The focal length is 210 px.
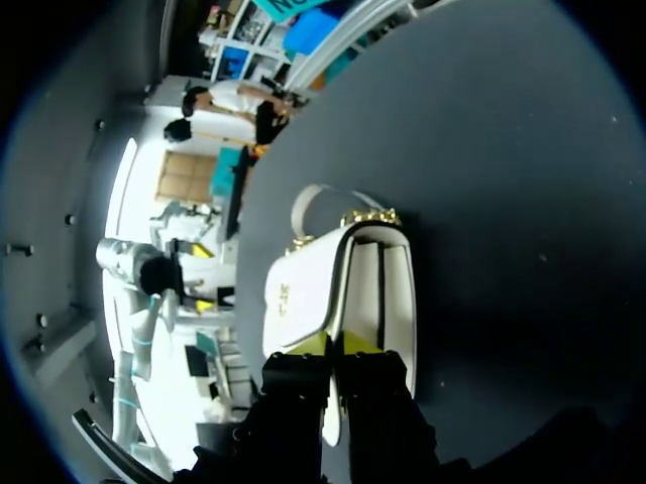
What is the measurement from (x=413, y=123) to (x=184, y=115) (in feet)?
11.39

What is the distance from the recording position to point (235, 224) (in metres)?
1.34

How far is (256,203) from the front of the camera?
60.1cm

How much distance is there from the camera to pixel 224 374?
1430 mm

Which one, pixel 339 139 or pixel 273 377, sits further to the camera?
pixel 339 139

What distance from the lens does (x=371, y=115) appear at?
20.9 centimetres

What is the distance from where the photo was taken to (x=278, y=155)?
491 millimetres

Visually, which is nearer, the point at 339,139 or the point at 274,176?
the point at 339,139

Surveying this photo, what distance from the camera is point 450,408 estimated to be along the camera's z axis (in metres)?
0.10

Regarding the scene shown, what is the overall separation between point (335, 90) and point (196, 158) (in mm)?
3312

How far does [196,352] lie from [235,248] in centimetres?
169.7

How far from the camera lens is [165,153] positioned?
2.27m

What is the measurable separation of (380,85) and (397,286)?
237 mm

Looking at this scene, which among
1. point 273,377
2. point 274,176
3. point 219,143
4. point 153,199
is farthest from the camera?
point 219,143

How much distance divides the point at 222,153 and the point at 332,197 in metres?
1.45

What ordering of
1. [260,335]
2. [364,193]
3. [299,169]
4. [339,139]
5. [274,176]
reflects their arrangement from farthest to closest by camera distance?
[274,176], [260,335], [299,169], [339,139], [364,193]

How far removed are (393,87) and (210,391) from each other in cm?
403.7

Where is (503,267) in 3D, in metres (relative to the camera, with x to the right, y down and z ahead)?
(0.099, 0.010, 0.097)

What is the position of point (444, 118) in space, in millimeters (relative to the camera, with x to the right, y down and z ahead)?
(90, -108, 133)

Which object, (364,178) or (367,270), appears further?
(364,178)

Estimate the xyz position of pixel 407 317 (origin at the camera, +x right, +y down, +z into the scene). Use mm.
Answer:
(47, 42, 127)

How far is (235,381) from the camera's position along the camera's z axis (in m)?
1.52

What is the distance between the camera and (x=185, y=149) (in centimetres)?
246.7
